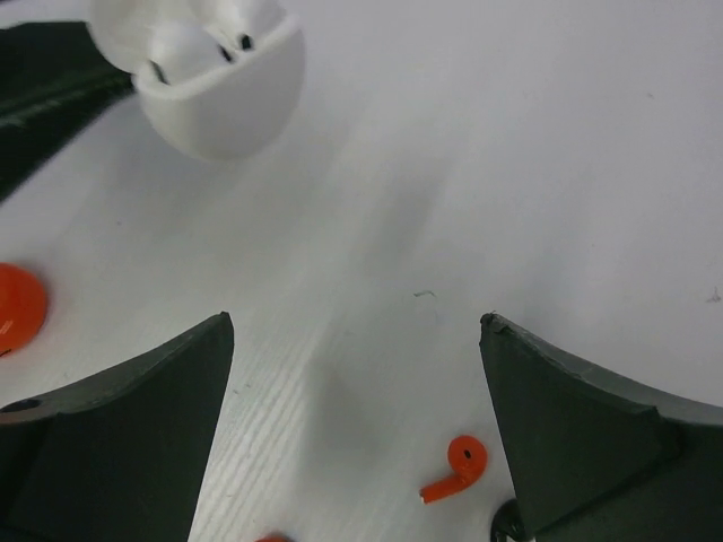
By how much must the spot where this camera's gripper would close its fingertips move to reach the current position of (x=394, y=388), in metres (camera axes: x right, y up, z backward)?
(0.016, -0.034, -0.042)

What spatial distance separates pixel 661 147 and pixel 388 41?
0.510 feet

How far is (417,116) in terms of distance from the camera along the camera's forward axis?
23.5 cm

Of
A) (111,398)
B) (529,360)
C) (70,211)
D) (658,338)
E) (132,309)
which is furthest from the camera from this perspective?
(70,211)

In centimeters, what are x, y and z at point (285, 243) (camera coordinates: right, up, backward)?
(-3.8, 1.5, -22.0)

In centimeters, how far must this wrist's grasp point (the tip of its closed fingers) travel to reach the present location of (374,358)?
5.3

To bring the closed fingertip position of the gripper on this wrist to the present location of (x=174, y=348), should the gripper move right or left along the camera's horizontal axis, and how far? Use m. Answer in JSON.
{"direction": "left", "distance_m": 0.044}

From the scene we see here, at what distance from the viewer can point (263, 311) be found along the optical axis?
0.688 feet

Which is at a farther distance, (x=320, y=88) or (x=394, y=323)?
(x=320, y=88)

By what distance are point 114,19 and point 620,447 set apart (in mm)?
130

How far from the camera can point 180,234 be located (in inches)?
8.98

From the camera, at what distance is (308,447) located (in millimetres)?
188

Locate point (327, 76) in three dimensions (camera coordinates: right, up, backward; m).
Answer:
(-0.020, 0.112, -0.250)

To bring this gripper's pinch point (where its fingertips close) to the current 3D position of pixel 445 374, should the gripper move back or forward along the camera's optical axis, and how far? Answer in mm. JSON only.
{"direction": "forward", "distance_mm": 42}

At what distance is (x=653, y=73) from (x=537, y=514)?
0.759 ft

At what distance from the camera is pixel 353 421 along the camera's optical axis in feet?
0.621

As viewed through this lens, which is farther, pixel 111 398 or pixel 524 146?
pixel 524 146

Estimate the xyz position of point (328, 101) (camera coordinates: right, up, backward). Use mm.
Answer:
(-19, 95, -245)

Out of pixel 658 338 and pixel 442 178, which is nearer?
pixel 658 338

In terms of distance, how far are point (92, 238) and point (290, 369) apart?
0.132 metres

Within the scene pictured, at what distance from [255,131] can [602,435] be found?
106mm

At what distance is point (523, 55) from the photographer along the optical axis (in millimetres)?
240

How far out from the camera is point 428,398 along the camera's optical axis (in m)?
0.189

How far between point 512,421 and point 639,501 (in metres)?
0.051

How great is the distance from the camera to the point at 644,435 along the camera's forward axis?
65 mm

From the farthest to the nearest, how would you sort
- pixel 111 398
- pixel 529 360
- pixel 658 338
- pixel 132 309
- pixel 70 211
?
1. pixel 70 211
2. pixel 132 309
3. pixel 658 338
4. pixel 529 360
5. pixel 111 398

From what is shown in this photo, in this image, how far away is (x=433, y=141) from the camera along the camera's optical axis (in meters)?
0.229
